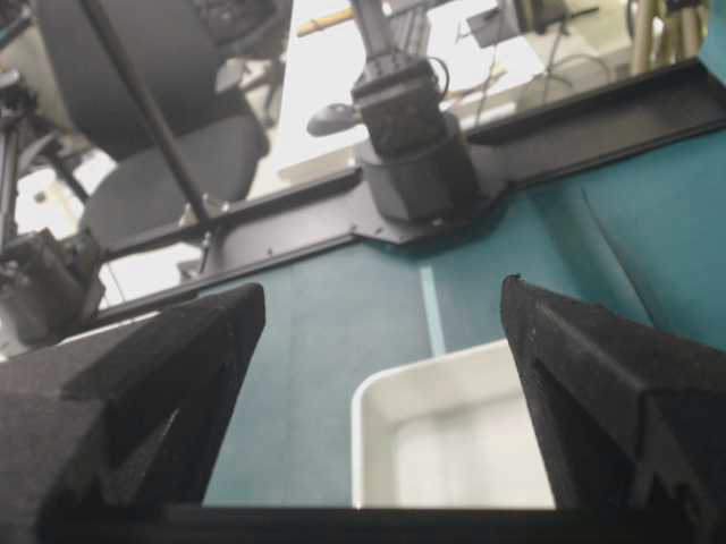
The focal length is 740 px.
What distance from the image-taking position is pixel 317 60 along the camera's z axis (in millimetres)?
1485

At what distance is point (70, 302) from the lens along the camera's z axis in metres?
0.906

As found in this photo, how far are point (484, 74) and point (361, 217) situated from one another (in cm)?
42.6

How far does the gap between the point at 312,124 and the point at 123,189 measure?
83.1 cm

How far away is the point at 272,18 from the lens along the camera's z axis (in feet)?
8.254

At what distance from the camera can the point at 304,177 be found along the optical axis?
119.1cm

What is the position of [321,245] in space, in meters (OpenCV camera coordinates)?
(-0.050, -0.052, 0.859)

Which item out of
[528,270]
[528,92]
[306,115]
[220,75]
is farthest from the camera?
[220,75]

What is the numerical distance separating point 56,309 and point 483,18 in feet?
2.870

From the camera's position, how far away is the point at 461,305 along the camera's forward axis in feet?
2.313

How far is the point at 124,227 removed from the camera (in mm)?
1701

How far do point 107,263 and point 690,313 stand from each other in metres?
0.759

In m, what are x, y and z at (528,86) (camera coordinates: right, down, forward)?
(0.242, -0.300, 1.085)

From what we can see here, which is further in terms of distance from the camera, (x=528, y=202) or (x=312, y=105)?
(x=312, y=105)

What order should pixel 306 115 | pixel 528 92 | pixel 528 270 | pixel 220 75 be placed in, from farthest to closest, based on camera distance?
pixel 220 75
pixel 306 115
pixel 528 92
pixel 528 270

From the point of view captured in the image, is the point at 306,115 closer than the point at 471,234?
No

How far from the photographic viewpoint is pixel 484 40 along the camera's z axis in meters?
1.234

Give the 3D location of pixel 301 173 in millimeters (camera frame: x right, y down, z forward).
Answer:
(-102, -187, 1185)

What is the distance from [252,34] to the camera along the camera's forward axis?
2.534m

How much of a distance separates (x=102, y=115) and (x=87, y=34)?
200mm

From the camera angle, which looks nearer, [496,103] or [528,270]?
[528,270]

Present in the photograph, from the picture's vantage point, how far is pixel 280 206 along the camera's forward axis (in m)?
0.981

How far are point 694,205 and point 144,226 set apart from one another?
4.156ft
